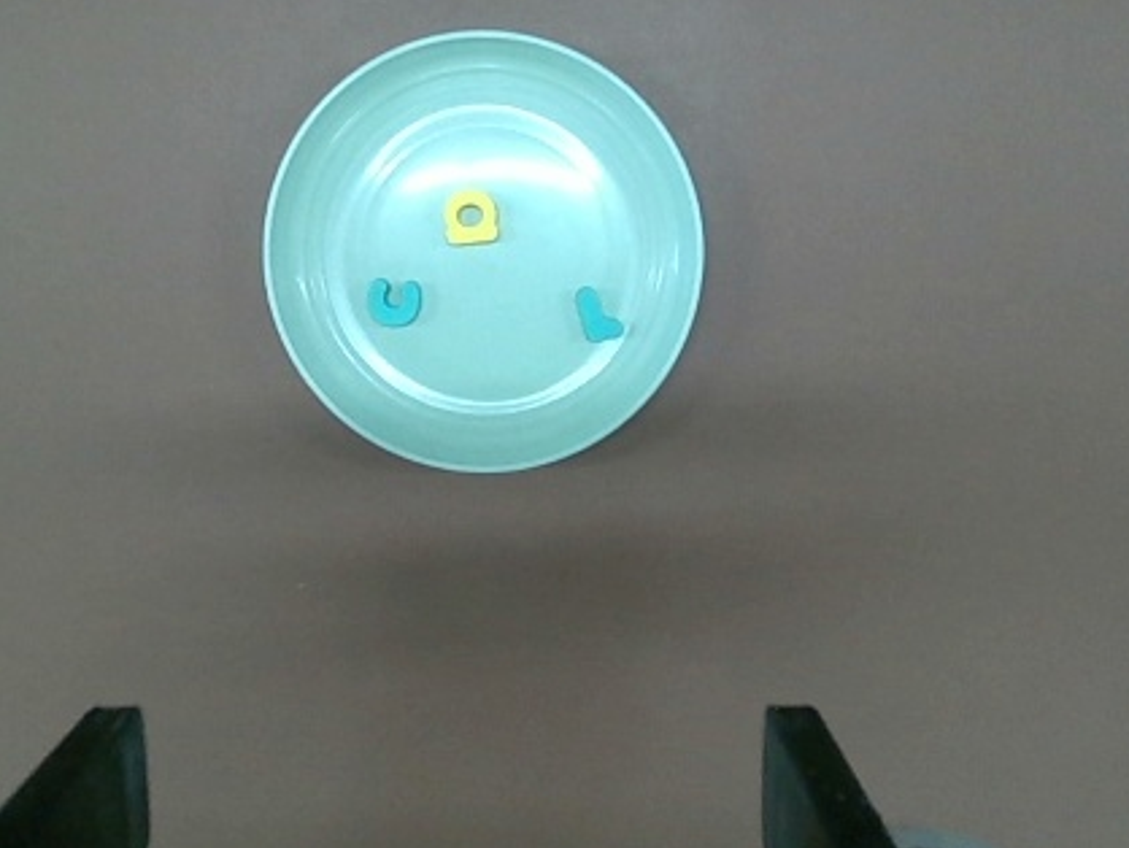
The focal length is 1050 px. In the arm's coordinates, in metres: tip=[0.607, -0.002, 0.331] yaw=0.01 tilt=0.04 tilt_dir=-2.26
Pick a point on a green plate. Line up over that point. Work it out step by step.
Green plate: at (465, 409)
Spot straight below the gripper: (522, 381)
Offset right in the image ≈ -0.026 m
Offset up in the image ≈ -0.013 m
Image right, in the arm's axes = (cos(yaw), sin(yaw)) = (cos(0.01), sin(0.01)) = (1.000, 0.010)
Image up, in the arm's axes = (-sin(yaw), cos(yaw)) = (-0.010, 1.000)
Move = offset right × image right + offset up × image up = -0.026 × (1.000, 0.010) + (-0.013) × (-0.010, 1.000) = (-0.026, -0.013) m
New position = tip + move = (0.607, -0.002) + (-0.026, -0.013) = (0.581, -0.015) m
Length of the move = √((-0.026)² + (-0.013)²) = 0.029 m
Lined up to begin with (within 0.02 m)? 0.029 ≥ 0.02, so no
